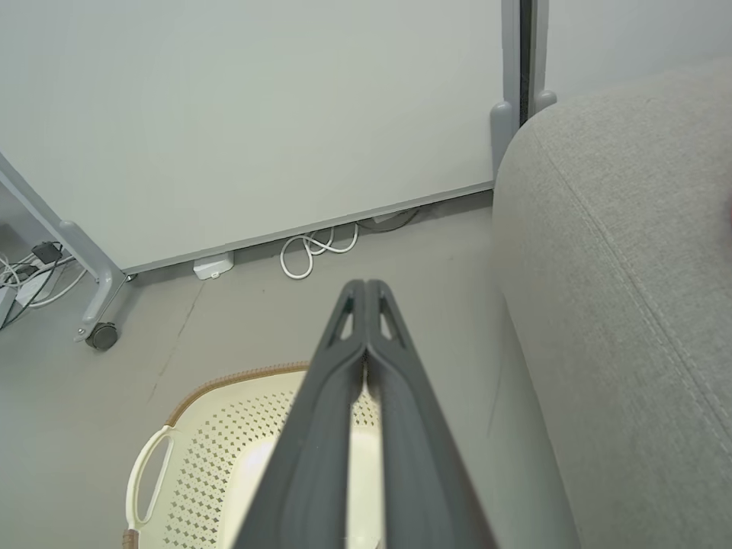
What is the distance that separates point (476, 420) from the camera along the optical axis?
0.53 metres

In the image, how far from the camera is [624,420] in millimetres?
214

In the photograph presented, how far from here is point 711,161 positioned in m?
0.25

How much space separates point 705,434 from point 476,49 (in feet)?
2.04

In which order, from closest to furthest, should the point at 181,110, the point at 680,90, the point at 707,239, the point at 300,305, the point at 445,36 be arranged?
the point at 707,239 → the point at 680,90 → the point at 445,36 → the point at 181,110 → the point at 300,305

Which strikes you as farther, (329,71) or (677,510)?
(329,71)

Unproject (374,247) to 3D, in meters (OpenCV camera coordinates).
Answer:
(0.018, -0.063, 0.850)

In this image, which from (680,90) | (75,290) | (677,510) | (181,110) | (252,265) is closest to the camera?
(677,510)

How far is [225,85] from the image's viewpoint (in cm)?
63.0

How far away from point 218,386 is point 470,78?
2.064 ft

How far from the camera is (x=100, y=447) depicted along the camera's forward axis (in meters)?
0.66

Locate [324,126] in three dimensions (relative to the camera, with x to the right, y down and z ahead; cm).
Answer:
(-7.7, -27.5, 68.5)

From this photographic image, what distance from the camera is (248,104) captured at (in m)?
0.65

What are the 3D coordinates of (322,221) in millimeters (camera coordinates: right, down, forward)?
(-97, -120, 834)

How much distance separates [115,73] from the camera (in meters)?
0.61

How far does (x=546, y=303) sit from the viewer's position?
0.32 metres

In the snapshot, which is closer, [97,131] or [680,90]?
[680,90]

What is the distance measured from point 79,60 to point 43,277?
0.84 m

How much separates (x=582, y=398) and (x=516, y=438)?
267 mm

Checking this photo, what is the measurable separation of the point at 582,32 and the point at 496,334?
0.52m

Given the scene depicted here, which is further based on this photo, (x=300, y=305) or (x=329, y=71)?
(x=300, y=305)

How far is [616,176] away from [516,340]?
0.36 meters

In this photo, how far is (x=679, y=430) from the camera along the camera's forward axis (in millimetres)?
181
